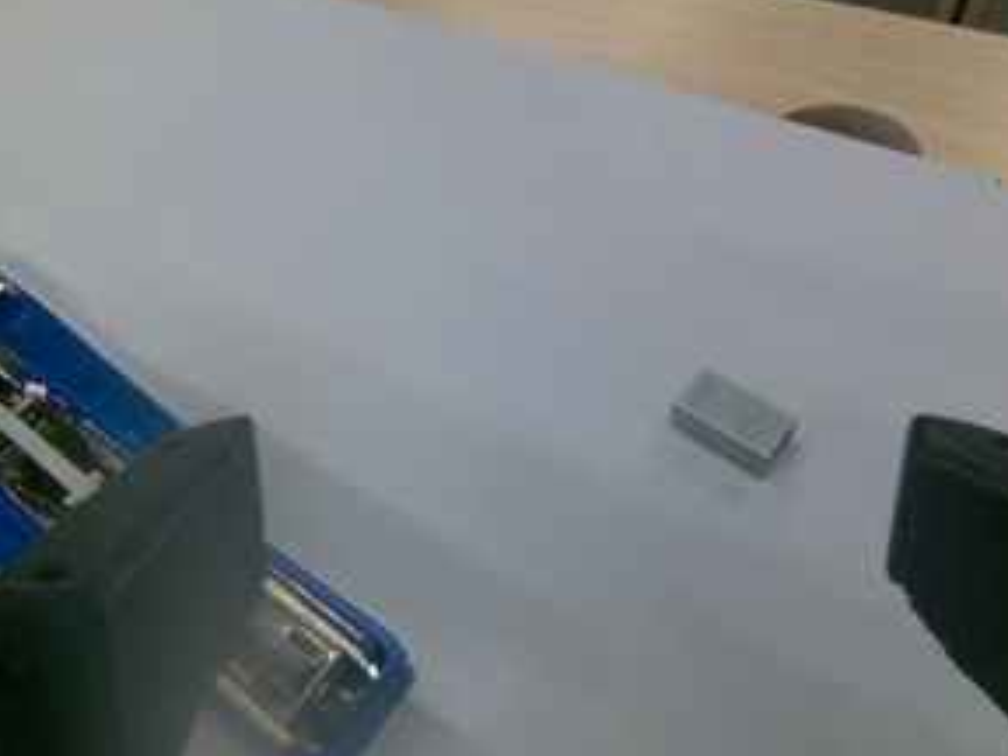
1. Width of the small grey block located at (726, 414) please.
Something like 1.5cm.
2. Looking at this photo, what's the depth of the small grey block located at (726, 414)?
Around 16.7cm.
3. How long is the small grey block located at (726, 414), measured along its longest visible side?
2.4cm, roughly.
